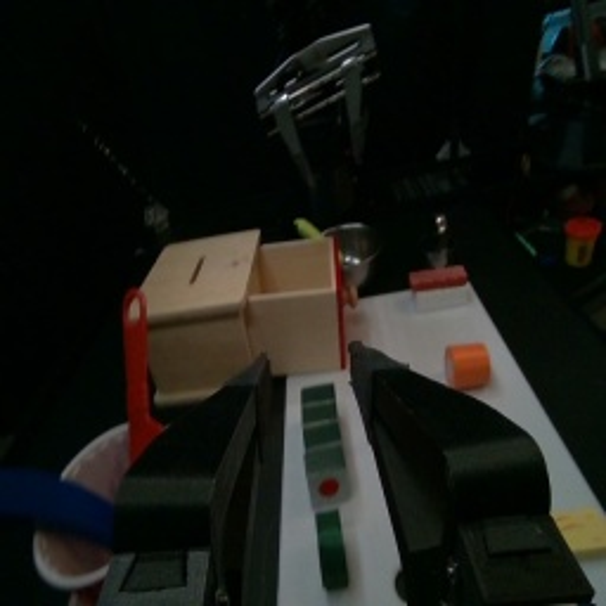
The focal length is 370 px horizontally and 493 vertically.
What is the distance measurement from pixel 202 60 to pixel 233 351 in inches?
21.41

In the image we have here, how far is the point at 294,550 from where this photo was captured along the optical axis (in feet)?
1.064

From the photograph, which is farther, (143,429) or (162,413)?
(162,413)

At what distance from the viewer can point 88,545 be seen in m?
0.270

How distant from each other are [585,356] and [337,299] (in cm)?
27.9

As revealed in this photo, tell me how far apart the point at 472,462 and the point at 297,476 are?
319 mm

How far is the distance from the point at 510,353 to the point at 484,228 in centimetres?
24.2

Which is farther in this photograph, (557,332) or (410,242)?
(410,242)

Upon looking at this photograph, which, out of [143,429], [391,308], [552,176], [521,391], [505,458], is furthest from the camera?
[552,176]

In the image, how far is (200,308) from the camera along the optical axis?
426 millimetres

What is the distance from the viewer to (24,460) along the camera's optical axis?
1.469 ft

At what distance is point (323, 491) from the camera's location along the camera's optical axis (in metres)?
0.337

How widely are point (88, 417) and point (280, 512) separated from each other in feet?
0.951

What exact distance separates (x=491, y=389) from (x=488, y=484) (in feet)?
1.208

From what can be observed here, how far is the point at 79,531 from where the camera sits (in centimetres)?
25.8

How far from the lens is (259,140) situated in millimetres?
829

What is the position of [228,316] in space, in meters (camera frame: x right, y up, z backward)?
(-0.087, -0.009, -0.427)

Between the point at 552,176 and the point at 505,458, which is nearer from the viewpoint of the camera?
the point at 505,458

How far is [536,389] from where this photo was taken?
1.277ft

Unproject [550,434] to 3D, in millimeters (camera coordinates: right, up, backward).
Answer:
(236, -92, -352)

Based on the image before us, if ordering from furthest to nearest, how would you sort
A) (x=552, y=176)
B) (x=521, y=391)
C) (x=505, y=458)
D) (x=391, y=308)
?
(x=552, y=176) → (x=391, y=308) → (x=521, y=391) → (x=505, y=458)

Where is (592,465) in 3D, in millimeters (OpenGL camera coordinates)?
(257, -106, -327)

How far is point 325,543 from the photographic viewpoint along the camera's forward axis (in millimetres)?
280
